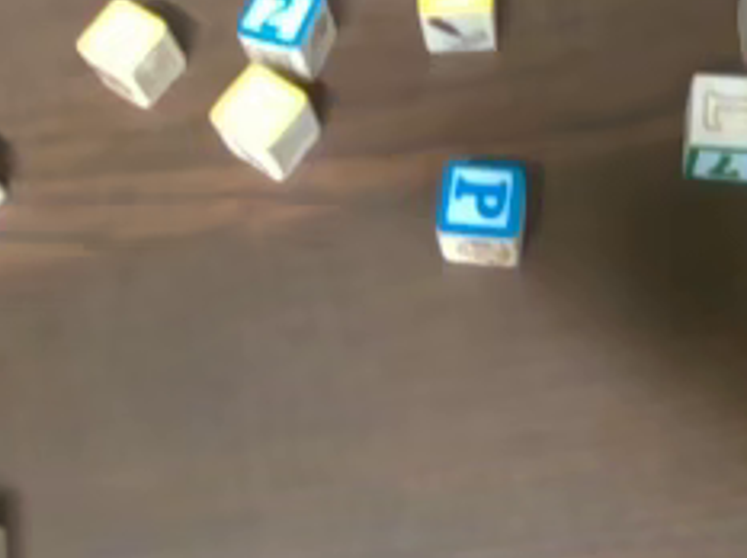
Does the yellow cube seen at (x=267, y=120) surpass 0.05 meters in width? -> No
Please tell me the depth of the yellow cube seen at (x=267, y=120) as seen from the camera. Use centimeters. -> 41.5 centimeters
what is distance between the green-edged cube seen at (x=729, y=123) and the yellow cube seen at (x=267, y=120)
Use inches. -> 6.9 inches
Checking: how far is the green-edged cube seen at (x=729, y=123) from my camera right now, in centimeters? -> 38.3 centimeters
